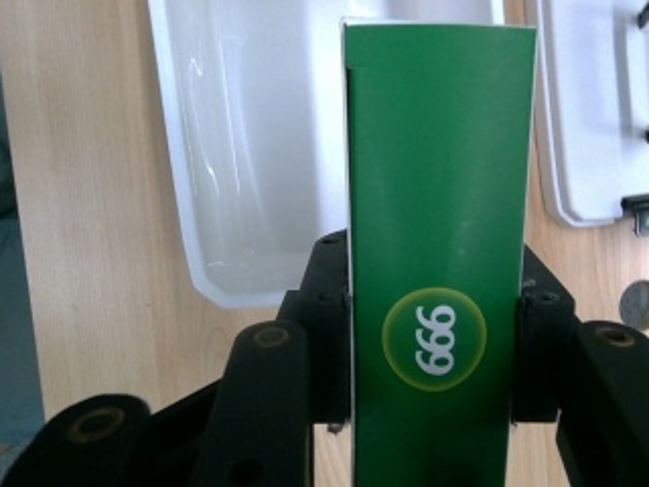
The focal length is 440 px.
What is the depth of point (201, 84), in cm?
32.8
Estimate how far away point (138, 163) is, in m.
0.32
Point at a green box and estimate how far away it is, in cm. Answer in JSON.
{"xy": [439, 78], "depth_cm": 7.1}
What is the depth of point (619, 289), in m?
0.41
